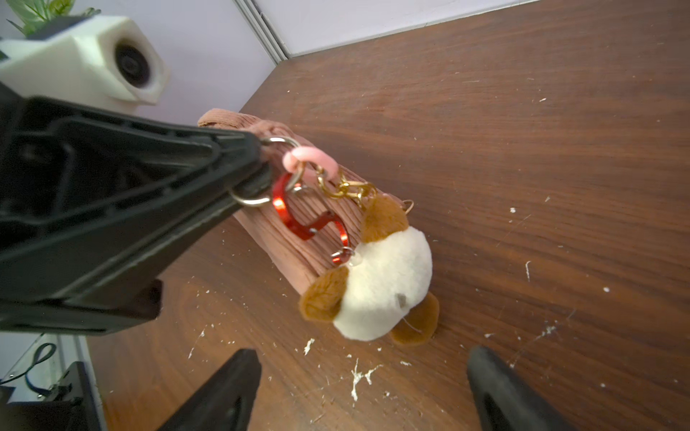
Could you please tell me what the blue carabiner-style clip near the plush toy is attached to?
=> The clip is actually red, not blue.
Along the approach axis only, how far from the fingertips to the point at pixel (385, 284)? Use inches. Return JSON.
=> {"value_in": 1.5}
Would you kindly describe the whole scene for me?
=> A dark gripper reaches in from the left over a brown wooden surface, holding metal rings with a small plush toy hanging from them. A pinkish ribbed cloth lies behind the toy, and a pale wall or panel and some green leaves are visible toward the top left.
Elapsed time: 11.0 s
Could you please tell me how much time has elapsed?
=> The elapsed time is 11.0 seconds.
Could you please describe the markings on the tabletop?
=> The tabletop has a wood-grain pattern with scattered pale scratches and chips.
Relative to where the hand is now, is the point at pixel (385, 284) left or right? Return JSON.
=> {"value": "right"}
